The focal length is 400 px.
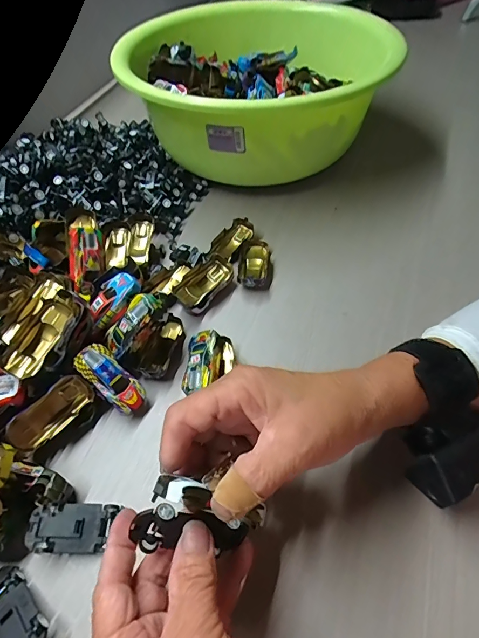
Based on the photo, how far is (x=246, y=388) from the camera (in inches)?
8.41

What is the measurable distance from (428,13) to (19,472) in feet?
3.686

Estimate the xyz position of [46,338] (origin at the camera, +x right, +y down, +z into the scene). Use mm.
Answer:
(-151, 16, 313)

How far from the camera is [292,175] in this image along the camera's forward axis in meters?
0.471

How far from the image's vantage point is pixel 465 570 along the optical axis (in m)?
0.238

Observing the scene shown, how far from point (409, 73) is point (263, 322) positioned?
746 millimetres

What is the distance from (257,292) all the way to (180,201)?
0.172 meters

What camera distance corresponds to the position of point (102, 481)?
0.296m

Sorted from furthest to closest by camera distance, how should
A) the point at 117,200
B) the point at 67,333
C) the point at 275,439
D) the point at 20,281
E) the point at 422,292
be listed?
the point at 117,200 > the point at 422,292 > the point at 20,281 > the point at 67,333 > the point at 275,439

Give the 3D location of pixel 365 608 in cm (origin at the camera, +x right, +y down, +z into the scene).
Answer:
(7.5, 17.3, 23.6)

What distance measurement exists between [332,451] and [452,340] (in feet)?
0.404

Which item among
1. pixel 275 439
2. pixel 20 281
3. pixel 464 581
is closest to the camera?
pixel 275 439

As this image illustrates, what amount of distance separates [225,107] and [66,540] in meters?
0.369

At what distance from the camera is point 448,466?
0.236 metres

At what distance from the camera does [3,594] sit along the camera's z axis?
0.247 metres

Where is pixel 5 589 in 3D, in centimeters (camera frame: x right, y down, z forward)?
(-14.8, 17.1, 24.9)

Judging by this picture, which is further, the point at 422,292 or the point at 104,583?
the point at 422,292

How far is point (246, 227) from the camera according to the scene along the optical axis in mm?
441

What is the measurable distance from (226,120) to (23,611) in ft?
1.367

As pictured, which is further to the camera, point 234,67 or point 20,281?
point 234,67

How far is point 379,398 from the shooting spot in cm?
22.4

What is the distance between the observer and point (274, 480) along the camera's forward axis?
0.193 m

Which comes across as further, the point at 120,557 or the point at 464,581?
the point at 464,581
